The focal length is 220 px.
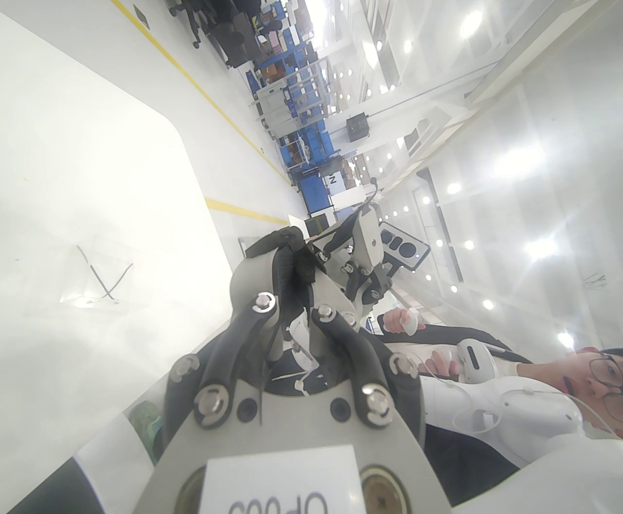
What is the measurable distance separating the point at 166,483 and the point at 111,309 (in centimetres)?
38.2

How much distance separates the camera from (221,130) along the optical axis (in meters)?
2.678

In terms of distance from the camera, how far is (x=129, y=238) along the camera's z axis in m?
0.394

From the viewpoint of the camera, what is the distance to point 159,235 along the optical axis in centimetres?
46.2

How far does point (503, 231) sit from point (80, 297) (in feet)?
19.682

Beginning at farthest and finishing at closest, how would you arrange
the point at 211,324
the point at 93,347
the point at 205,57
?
the point at 205,57, the point at 211,324, the point at 93,347

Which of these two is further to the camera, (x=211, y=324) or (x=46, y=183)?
(x=211, y=324)

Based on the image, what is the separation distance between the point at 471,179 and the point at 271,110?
4644 millimetres

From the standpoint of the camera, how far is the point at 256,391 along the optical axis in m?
0.066

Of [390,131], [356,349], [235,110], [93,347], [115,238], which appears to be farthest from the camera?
[390,131]

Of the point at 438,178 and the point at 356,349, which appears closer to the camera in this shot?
the point at 356,349

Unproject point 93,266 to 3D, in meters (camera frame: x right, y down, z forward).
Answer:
(-0.309, 0.016, 0.325)

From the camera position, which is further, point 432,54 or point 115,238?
point 432,54

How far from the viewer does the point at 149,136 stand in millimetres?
515

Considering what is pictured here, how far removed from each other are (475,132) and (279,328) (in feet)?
20.480

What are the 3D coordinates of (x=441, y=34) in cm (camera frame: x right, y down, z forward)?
(271.5, -422.6, 415.5)

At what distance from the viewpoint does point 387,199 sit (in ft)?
23.208

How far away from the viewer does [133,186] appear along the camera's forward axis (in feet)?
1.420

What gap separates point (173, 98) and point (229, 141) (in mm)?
940

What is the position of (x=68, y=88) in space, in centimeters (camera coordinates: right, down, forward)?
(-38.8, -28.0, 36.5)

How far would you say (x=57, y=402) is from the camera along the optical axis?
9.76 inches

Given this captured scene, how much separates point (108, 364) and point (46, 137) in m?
0.340

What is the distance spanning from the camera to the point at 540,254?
3820 mm
